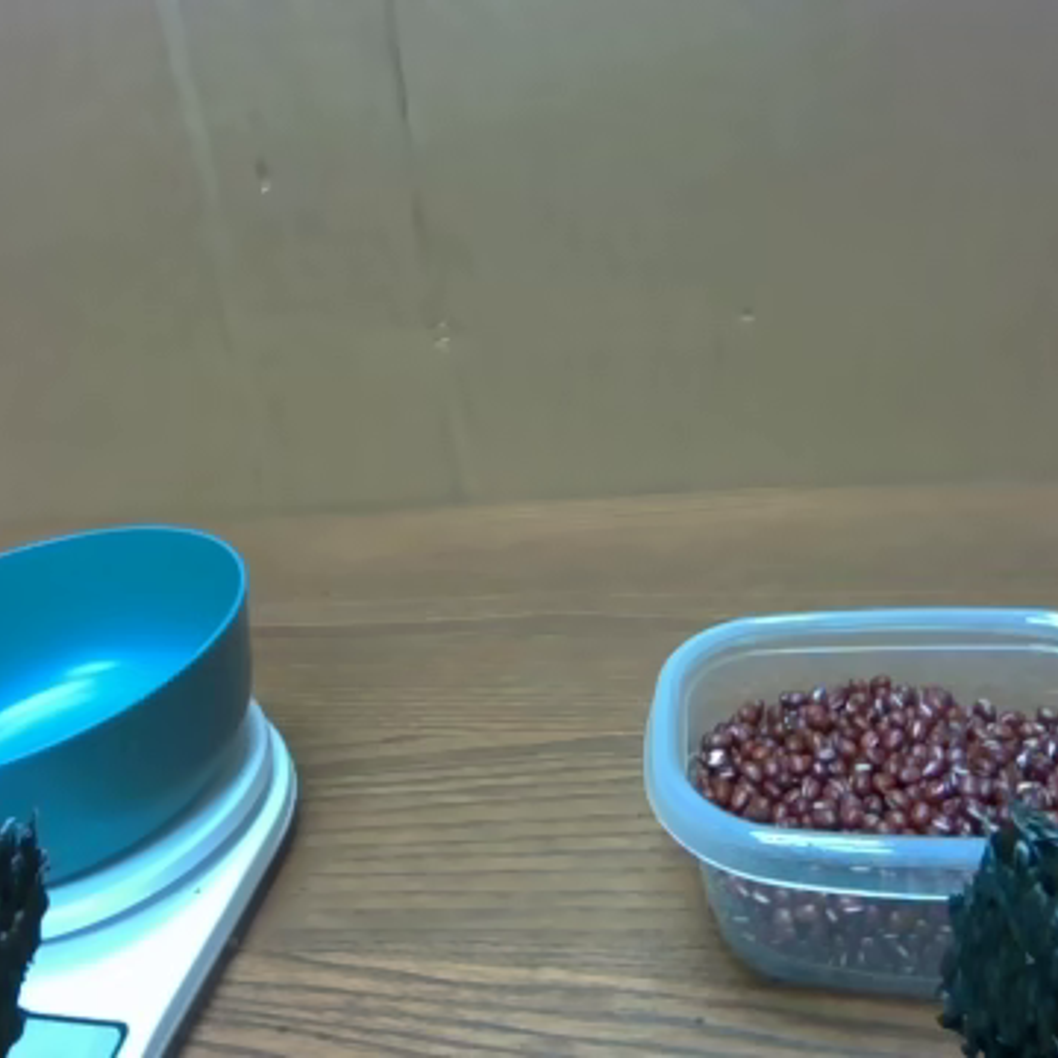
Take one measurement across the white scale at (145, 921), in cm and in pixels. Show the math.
Actual size ~ 4.9 cm
Opposite edges: (108, 864), (233, 941)
Apparent size = sqrt((233 - 108)**2 + (941 - 864)**2) = 147 px
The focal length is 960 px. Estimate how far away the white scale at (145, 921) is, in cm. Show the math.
Distance from the camera = focal length * actual size / apparent size = 960 * 4.9 / 147 = 32.0 cm
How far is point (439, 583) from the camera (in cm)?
55.6
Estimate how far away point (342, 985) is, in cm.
31.1
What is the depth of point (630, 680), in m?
0.44
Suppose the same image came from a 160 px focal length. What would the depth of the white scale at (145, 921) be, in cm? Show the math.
Distance from the camera = focal length * actual size / apparent size = 160 * 4.9 / 147 = 5.3 cm
